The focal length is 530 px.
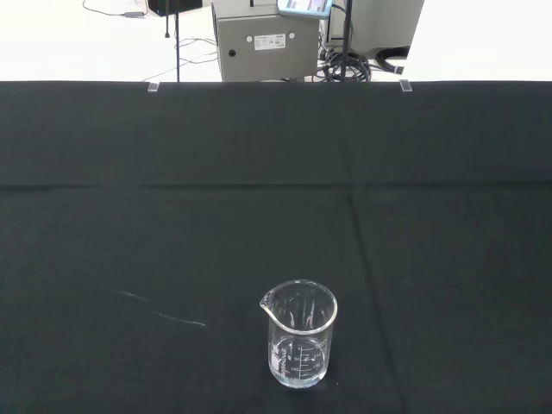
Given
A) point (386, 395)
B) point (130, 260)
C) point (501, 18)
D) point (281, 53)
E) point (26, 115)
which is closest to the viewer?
point (386, 395)

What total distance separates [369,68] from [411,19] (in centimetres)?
31.2

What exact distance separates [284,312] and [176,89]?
615 mm

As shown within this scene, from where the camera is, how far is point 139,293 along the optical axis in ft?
2.082

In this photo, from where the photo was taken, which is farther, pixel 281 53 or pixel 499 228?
pixel 281 53

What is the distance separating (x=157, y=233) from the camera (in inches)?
28.13

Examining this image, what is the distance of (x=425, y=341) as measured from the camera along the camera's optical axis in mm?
593

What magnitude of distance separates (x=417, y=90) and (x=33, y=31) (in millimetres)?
2510

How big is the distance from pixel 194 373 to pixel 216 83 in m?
0.641

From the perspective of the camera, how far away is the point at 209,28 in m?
2.865

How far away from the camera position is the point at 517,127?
0.938 metres

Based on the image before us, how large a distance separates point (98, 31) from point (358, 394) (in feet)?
9.192

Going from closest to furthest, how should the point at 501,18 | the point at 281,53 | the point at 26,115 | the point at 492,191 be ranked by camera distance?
the point at 492,191 < the point at 26,115 < the point at 501,18 < the point at 281,53

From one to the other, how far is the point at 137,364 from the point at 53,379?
85 mm

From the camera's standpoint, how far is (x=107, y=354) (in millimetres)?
571

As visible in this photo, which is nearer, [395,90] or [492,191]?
[492,191]

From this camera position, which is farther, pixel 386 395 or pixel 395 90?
pixel 395 90

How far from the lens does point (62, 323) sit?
0.601 metres

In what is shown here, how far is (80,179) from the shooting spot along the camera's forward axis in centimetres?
79.8

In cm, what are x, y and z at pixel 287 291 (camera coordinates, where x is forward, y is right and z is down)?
(53.9, 0.9, 8.5)

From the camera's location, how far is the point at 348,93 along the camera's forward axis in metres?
1.019

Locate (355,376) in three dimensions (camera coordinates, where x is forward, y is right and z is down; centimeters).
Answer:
(55.7, 8.1, 17.8)

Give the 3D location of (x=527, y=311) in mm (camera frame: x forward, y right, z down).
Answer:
(628, 294, 123)
